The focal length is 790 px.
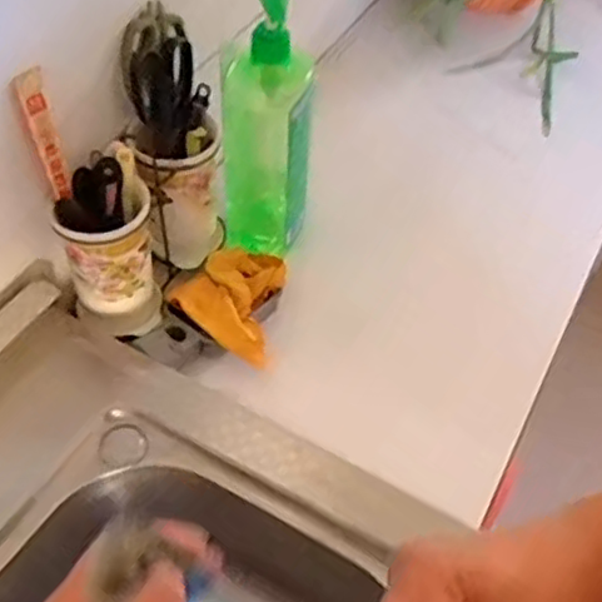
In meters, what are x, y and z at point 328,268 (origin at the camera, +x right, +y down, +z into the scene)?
(0.043, -0.051, 1.247)

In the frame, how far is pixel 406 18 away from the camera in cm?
106.8

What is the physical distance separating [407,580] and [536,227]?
33.78 inches

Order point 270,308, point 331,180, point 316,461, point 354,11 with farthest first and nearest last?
point 331,180 → point 354,11 → point 270,308 → point 316,461

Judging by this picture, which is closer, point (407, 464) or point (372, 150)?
point (372, 150)

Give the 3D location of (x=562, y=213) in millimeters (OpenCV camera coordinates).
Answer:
(369, -123, 1120)

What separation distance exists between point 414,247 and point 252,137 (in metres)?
0.505

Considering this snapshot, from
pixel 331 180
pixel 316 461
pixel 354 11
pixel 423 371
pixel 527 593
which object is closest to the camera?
pixel 527 593

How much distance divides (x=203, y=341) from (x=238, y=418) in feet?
0.383

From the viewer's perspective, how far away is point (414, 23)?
1.071 m

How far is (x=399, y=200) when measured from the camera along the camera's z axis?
1.163m

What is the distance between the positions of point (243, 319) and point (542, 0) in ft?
2.322

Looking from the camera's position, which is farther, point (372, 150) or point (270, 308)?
point (372, 150)

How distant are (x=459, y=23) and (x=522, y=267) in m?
0.355

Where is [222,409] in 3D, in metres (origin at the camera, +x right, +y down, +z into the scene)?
(-0.065, 0.090, 0.647)

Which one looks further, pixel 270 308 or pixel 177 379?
pixel 270 308

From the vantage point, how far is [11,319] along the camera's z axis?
0.666 metres

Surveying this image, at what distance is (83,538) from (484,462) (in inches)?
32.39

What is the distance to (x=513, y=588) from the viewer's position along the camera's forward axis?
12.86 inches

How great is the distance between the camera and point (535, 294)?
1183 mm

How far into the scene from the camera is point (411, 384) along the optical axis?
1305 millimetres

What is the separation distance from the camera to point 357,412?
133.5 cm

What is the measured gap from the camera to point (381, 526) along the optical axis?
58.8cm
